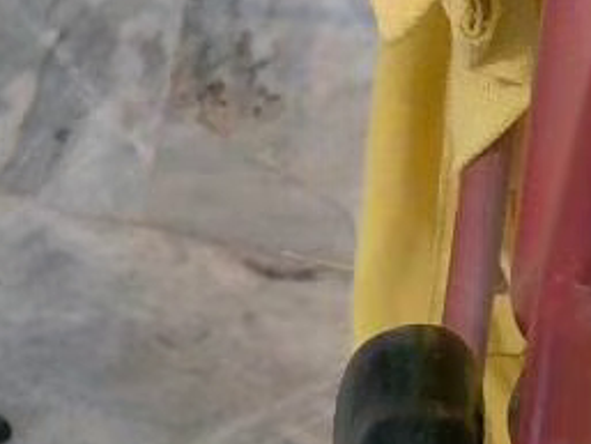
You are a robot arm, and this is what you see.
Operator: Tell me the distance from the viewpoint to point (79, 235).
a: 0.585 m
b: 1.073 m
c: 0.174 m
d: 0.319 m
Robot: b
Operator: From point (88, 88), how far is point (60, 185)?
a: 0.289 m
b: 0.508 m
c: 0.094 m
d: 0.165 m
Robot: d
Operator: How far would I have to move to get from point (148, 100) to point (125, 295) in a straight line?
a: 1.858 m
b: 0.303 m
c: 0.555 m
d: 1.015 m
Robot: b
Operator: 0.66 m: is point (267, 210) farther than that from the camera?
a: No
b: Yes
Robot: b
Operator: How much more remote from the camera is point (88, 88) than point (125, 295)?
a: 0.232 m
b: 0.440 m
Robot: a
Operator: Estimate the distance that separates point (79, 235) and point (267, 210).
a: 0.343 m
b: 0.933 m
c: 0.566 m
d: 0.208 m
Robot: d
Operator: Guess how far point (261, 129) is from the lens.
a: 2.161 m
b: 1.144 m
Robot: b
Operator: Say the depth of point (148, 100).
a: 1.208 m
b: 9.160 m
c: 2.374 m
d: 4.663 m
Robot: a
